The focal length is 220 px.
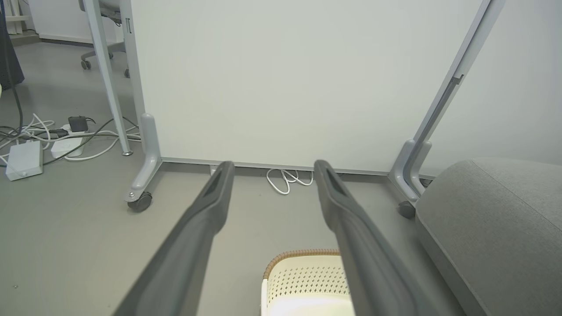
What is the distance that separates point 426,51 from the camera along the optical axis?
651 mm

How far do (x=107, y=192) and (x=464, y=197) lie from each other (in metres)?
1.043

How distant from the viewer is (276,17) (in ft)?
1.867

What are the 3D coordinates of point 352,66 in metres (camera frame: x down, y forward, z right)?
(-0.264, 0.657, 0.218)

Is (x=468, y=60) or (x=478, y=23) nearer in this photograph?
(x=478, y=23)

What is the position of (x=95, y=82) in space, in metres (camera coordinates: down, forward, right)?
(-0.504, 1.494, -1.348)

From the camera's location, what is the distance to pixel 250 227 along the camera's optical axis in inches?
26.28

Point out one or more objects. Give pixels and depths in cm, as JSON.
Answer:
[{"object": "basket", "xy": [303, 277], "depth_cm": 48.3}]

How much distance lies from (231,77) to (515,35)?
0.908m

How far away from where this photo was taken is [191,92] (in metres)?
0.656

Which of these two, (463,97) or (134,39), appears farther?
(463,97)

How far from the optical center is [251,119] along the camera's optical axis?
72.2 cm

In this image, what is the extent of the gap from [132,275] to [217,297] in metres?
0.213

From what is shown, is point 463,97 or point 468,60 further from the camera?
point 463,97

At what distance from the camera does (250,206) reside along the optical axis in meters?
0.739

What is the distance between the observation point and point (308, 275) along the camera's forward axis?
0.483 m

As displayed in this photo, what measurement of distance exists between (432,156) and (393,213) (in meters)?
0.307

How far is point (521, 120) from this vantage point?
80.3 cm
